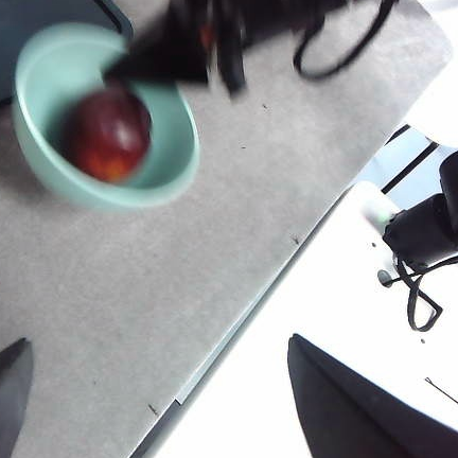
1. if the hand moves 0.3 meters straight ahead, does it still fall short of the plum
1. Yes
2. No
2
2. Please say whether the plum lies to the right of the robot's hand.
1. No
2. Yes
1
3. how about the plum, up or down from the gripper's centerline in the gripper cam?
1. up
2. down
1
